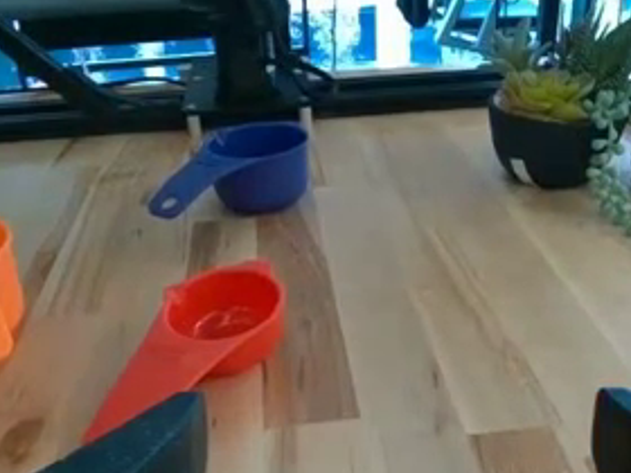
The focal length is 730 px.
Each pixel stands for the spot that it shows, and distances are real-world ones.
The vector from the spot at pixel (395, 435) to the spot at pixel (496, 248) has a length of 19cm.
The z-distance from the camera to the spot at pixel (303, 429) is 32cm.
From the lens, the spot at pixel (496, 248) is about 47cm away.
